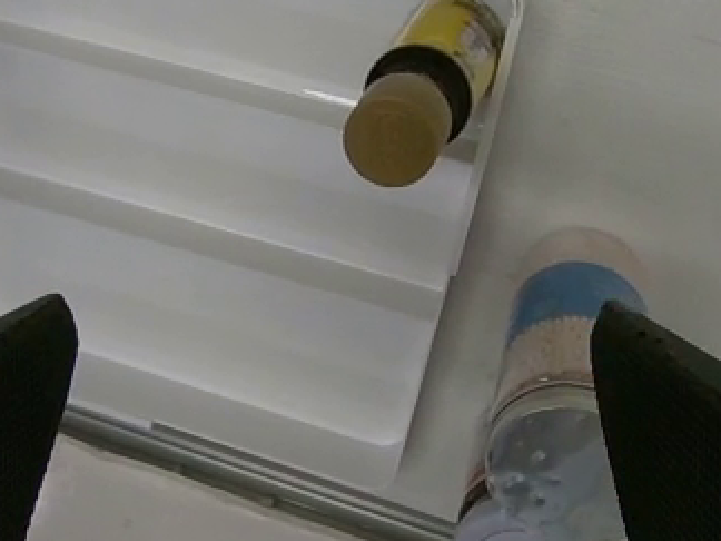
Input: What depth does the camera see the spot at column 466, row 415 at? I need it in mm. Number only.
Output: 465
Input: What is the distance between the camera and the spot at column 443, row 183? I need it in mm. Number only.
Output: 409
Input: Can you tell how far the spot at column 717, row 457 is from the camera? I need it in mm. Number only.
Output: 96
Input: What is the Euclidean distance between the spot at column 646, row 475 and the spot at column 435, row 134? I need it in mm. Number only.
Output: 144
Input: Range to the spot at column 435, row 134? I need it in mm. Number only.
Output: 247
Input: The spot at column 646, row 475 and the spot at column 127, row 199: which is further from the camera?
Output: spot at column 127, row 199
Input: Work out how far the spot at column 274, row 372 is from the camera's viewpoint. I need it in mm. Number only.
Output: 479
